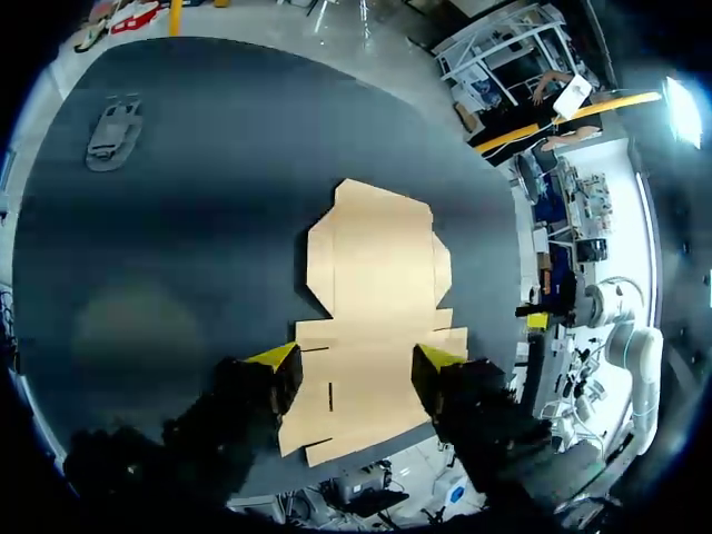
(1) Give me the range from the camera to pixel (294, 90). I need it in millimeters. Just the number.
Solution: 271
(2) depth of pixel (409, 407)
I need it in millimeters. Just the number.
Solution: 332
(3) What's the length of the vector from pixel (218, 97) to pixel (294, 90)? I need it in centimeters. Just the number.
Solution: 11.3
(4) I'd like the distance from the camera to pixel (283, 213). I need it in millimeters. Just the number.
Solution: 255
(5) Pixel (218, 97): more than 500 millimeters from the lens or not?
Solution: no
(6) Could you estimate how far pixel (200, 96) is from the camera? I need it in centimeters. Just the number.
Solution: 19.7
